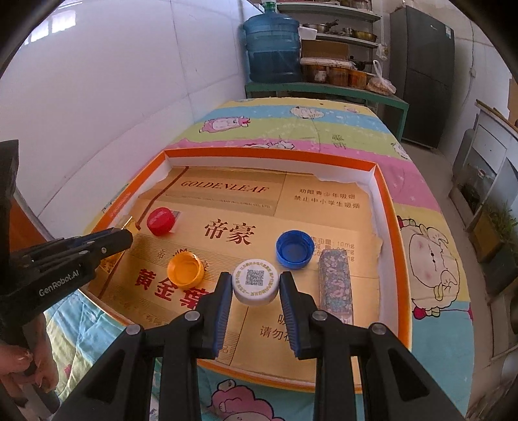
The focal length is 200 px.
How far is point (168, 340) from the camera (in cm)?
6.1
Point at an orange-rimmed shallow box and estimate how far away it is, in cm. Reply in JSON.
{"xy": [236, 199], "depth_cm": 21.5}
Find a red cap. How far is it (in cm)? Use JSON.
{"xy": [161, 220], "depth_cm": 18.6}
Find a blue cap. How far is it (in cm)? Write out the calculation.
Location: (295, 246)
Edges: (276, 249), (314, 249)
Span in pixels = 314 - 276 = 38 px
Physical span ≈ 3.0 cm
Distance = focal length * physical span / span in pixels = 200 * 3.0 / 38 = 15.8 cm
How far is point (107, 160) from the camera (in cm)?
24.7
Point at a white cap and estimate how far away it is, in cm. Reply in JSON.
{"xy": [256, 278], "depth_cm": 12.0}
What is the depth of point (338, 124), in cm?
36.8
